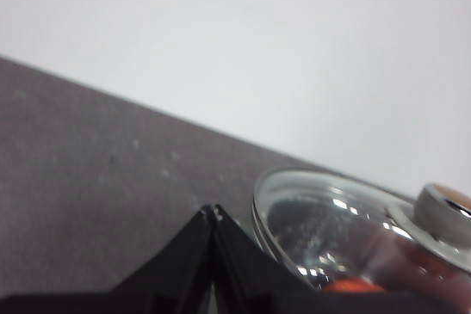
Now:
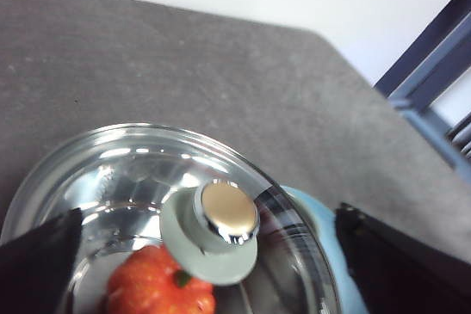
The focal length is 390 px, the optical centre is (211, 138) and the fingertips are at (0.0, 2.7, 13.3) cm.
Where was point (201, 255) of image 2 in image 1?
[435, 241]
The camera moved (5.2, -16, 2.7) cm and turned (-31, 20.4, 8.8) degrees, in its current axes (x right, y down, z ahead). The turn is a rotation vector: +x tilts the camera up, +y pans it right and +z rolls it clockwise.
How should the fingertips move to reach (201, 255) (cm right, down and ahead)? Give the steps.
In image 1: (435, 241)
Lens distortion: small
Without the rotation = (435, 241) rotated by (31, -20.4, -8.8) degrees = (273, 1)
Shift in y = 1 - 255 = -254 px
Pixels from centre = 1 - 138 = -137 px
Depth = (focal length * move down - pixels from centre * move ahead) / shift = (390 * (-16) - (-137) * 2.7) / (-254) = (-6240 - (-369.9)) / (-254) = -5870.1 / (-254) = 23.1 cm
Right of the camera = (x - centre x) * depth / focal length = (201 - 211) * 23.1 / 390 = -0.6 cm
Down from the camera = (y - centre y) * depth / focal length = (255 - 138) * 23.1 / 390 = 6.9 cm
From the fingertips = (right, down, depth) - fingertips = (-0.6, 6.9, 23.1) - (0.0, 2.7, 13.3) = (-0.6, 4.2, 9.8) cm
Is that point where the fingertips would close? no
